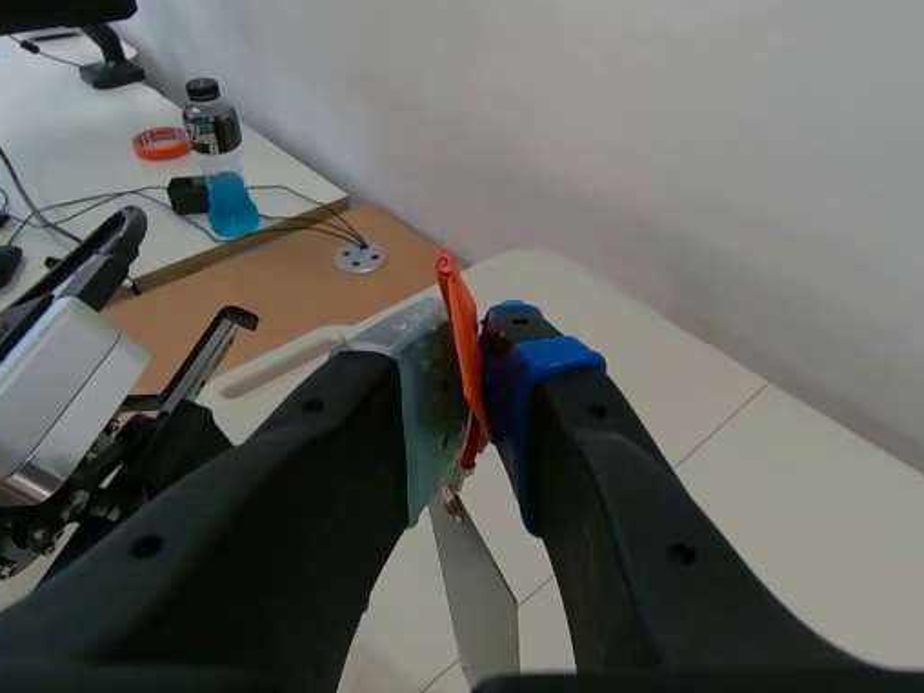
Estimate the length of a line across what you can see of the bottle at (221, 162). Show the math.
Real size ≈ 22.8 cm
Endpoints: (200, 79), (241, 236)
Size in the image = sqrt((241 - 200)^2 + (236 - 79)^2) = 162 px
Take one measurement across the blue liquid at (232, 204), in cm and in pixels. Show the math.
Real size ≈ 9.5 cm
Endpoints: (230, 172), (235, 238)
Size in the image = sqrt((235 - 230)^2 + (238 - 172)^2) = 66 px
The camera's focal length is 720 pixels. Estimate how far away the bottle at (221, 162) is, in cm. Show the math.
Depth = focal length * real size / size in the image = 720 * 22.8 / 162 = 101.3 cm
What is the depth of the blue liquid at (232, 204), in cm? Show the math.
Depth = focal length * real size / size in the image = 720 * 9.5 / 66 = 103.6 cm
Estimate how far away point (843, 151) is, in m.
0.583
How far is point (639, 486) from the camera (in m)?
0.075
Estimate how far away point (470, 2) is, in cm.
80.3
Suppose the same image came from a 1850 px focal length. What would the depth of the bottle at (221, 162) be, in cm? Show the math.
Depth = focal length * real size / size in the image = 1850 * 22.8 / 162 = 260.4 cm
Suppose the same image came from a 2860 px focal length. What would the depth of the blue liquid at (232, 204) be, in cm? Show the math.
Depth = focal length * real size / size in the image = 2860 * 9.5 / 66 = 411.7 cm
